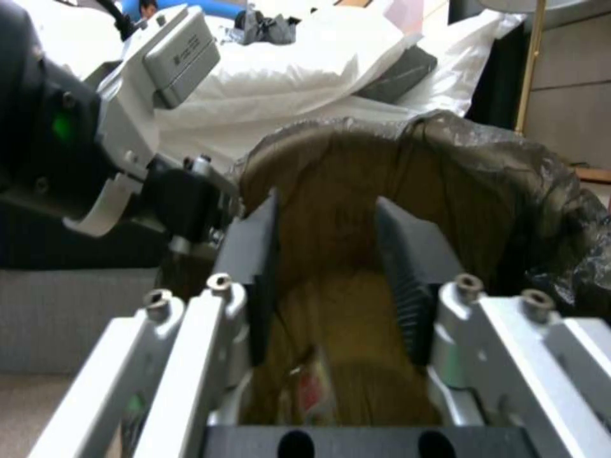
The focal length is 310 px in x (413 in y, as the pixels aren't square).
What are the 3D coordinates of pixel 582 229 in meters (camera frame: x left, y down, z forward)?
(-0.143, 0.001, 0.158)

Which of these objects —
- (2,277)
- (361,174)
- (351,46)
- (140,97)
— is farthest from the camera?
(351,46)

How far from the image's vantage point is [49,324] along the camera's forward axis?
61.2 centimetres

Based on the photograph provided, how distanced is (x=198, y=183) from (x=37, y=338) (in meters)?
0.681

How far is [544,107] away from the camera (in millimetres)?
911

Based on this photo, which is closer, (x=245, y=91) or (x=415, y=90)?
(x=245, y=91)

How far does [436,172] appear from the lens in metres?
0.209

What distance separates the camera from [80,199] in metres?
0.145

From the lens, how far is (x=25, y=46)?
121mm

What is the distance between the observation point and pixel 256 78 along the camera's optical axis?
615mm

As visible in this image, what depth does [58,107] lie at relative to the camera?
131mm

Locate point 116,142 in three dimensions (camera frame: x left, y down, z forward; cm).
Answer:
(9.0, -3.1, 14.6)

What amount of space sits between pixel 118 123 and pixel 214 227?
6.2cm

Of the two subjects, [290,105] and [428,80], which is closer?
[290,105]

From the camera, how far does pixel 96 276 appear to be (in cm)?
61.1

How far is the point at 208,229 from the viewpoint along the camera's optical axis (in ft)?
0.574

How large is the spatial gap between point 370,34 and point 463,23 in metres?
0.426

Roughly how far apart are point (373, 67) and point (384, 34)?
4.45 inches

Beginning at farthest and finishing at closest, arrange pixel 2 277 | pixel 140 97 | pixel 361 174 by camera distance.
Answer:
pixel 2 277
pixel 361 174
pixel 140 97

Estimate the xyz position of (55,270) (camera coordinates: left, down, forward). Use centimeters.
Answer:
(48.8, 6.2, 59.5)

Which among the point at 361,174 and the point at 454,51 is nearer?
the point at 361,174

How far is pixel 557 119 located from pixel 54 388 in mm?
1342

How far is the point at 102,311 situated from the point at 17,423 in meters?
0.178
